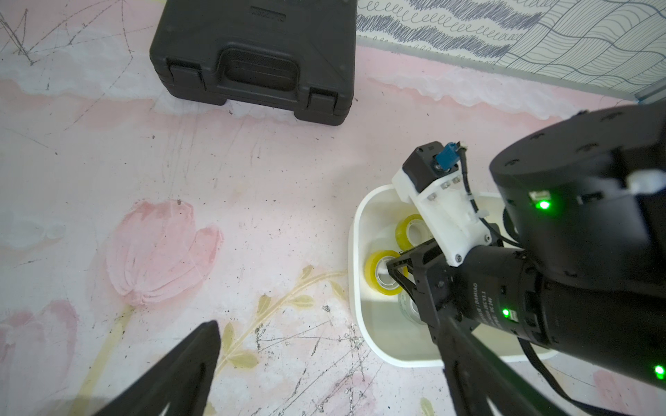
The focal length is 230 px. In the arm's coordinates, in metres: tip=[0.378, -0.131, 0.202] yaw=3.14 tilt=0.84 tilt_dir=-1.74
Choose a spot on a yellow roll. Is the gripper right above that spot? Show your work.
Yellow roll: pixel (385, 285)
Going straight down, the gripper lands at: (299, 309)
Gap right in the picture ≈ 0.099 m
Gap up in the picture ≈ 0.024 m
Picture right, in the arm's axes = (cos(yaw), sin(yaw)) = (cos(3.14), sin(3.14)) = (-1.000, 0.002)
Picture up, in the arm's axes = (-sin(yaw), cos(yaw)) = (-0.002, -1.000)
Move = gap right · picture right + gap up · picture up = 0.099 · (-1.000, 0.002) + 0.024 · (-0.002, -1.000) = (-0.099, -0.024) m
New position = tip + move = (0.378, -0.131) + (-0.099, -0.024) = (0.279, -0.155) m
Length of the move = √((-0.099)² + (-0.024)²) = 0.102 m
Lined up (within 0.02 m)? 0.102 ≥ 0.02, so no
